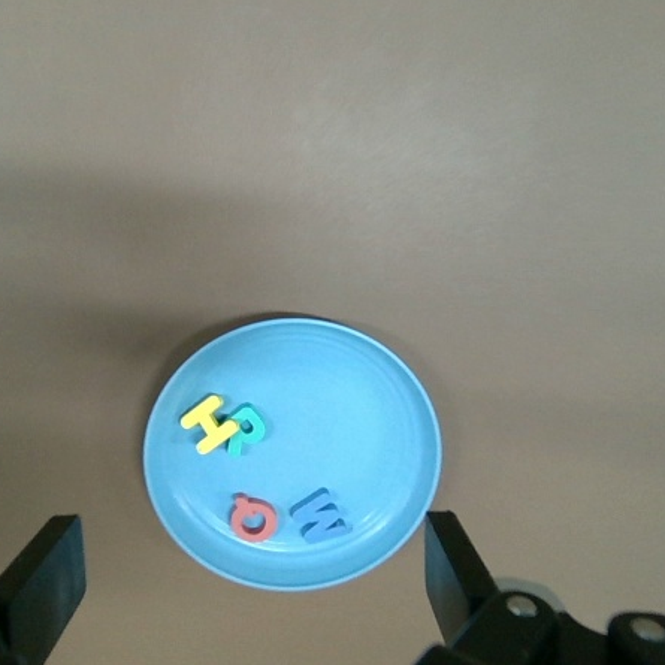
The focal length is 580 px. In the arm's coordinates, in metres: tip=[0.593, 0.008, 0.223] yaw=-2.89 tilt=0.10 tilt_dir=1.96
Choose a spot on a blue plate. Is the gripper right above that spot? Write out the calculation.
Blue plate: pixel (344, 462)
Going straight down, the gripper lands at: (268, 329)
Error right in the image ≈ 0.051 m
Error up in the image ≈ -0.101 m
Image right, in the arm's axes = (cos(yaw), sin(yaw)) = (cos(-2.89), sin(-2.89)) = (-0.969, -0.249)
Image up, in the arm's axes = (-sin(yaw), cos(yaw)) = (0.249, -0.969)
Move = error right × image right + error up × image up = 0.051 × (-0.969, -0.249) + (-0.101) × (0.249, -0.969) = (-0.075, 0.085) m
Target = tip + move = (0.593, 0.008) + (-0.075, 0.085) = (0.518, 0.093) m
Distance to move = √((-0.075)² + 0.085²) = 0.113 m
Lined up (within 0.02 m)? 0.113 ≥ 0.02, so no
